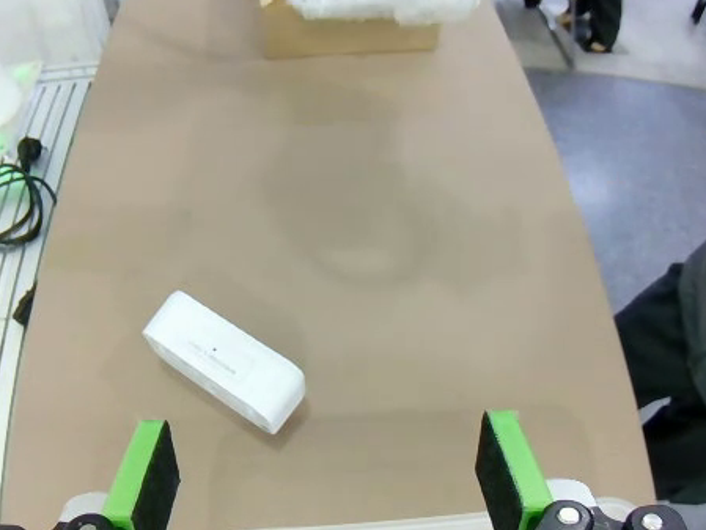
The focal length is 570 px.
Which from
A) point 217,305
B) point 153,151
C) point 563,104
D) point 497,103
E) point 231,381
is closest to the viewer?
point 231,381

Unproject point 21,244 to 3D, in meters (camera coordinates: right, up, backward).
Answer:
(-0.462, 0.029, -0.709)

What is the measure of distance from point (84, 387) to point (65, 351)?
4.5 centimetres

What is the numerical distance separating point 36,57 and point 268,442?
2017mm

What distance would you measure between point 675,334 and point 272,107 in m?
0.614

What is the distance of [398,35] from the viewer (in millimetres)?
744

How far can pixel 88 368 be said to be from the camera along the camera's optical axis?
0.492m

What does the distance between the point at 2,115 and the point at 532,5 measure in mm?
2466

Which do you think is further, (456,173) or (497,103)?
(497,103)

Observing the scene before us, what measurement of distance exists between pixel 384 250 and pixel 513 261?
0.137 meters

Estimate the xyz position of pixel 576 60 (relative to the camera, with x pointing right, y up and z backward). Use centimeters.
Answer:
(101.0, 91.2, -233.8)

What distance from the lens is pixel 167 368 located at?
499mm

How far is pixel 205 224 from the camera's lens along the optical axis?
58.8 cm

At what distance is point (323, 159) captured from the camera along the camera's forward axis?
64.6 cm

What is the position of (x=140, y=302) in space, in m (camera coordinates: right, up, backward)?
(-0.206, -0.037, -0.533)

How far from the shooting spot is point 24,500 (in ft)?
1.369

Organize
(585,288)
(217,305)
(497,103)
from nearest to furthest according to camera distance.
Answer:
(217,305) → (585,288) → (497,103)

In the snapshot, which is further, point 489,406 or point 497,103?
point 497,103

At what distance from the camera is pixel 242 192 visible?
61.3 centimetres

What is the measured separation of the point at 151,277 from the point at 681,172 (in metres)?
2.172

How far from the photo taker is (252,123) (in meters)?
0.672

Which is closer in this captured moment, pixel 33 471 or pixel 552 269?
pixel 33 471

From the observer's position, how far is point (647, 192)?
6.418ft
